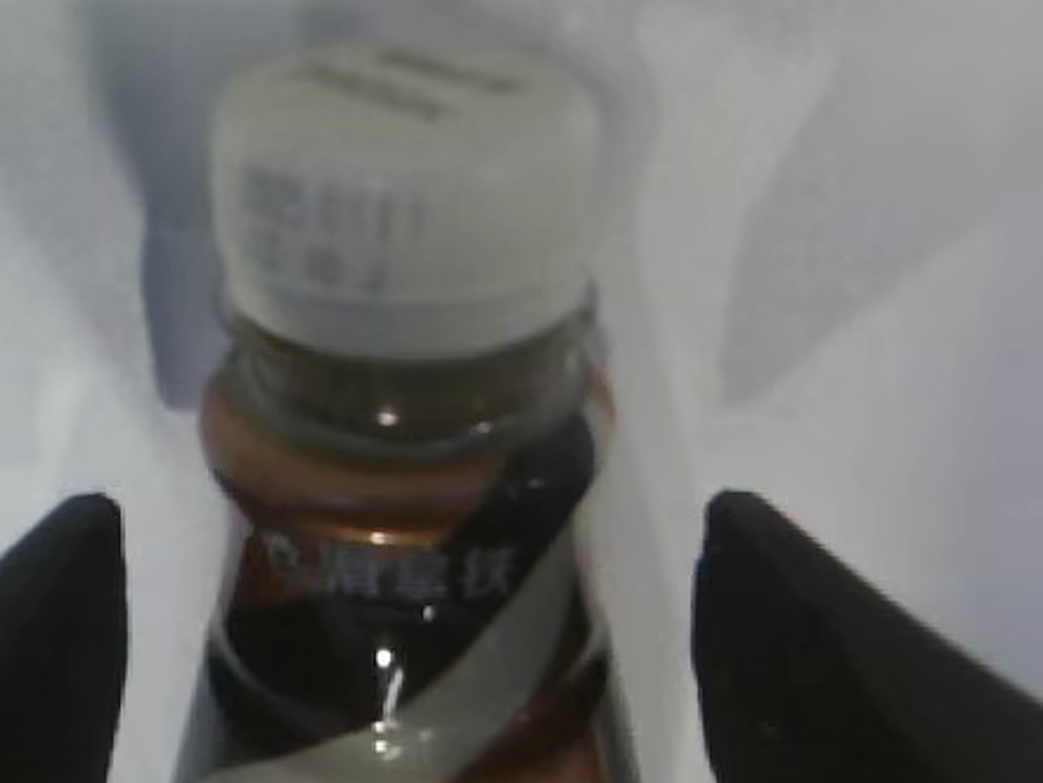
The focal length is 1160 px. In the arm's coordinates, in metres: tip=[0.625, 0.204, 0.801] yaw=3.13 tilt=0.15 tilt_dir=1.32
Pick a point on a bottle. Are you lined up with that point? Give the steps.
Bottle: at (405, 665)
Spot straight below the gripper: (412, 578)
Offset right in the image ≈ 0.000 m
Offset up in the image ≈ 0.011 m (measured parallel to the ground, though from here the point appears below the landing spot)
Image right, in the arm's axes = (cos(yaw), sin(yaw)) = (cos(3.13), sin(3.13)) = (-1.000, 0.012)
Image up, in the arm's axes = (-sin(yaw), cos(yaw)) = (-0.012, -1.000)
Move = offset right × image right + offset up × image up = 0.000 × (-1.000, 0.012) + 0.011 × (-0.012, -1.000) = (0.000, -0.011) m
Target = tip + move = (0.625, 0.204) + (0.000, -0.011) = (0.625, 0.193) m
Distance to move = √(0.000² + (-0.011)²) = 0.011 m
Lined up (within 0.02 m)? 0.011 < 0.02, so yes
